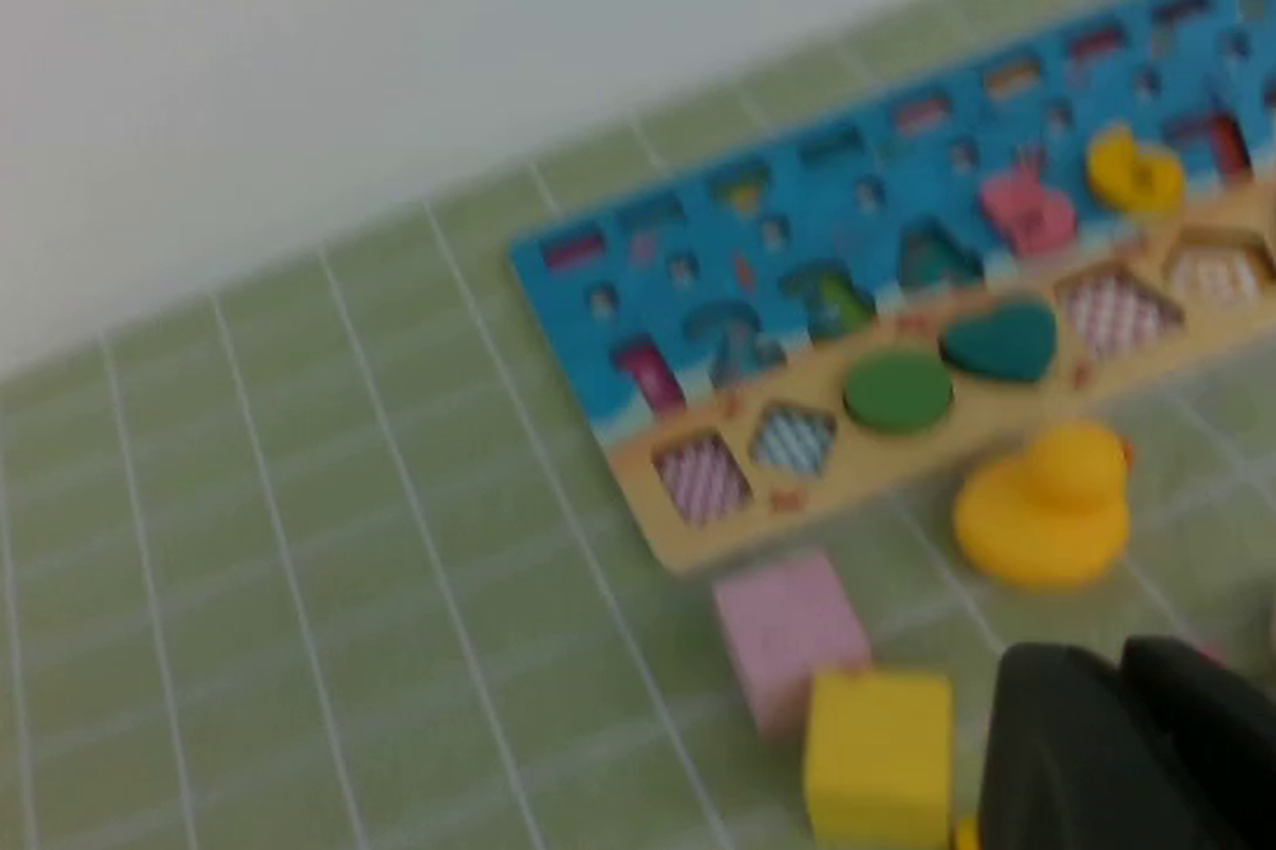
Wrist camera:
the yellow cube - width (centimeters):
3.6
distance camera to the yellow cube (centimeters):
36.0
